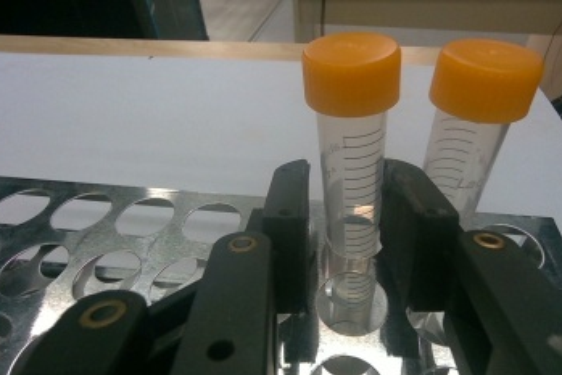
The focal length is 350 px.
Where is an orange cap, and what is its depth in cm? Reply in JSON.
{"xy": [350, 60], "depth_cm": 6.2}
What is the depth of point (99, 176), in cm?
24.4
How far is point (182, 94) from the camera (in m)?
0.329
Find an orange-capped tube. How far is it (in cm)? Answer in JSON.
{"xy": [487, 70], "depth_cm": 6.7}
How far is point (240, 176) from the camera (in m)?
0.242
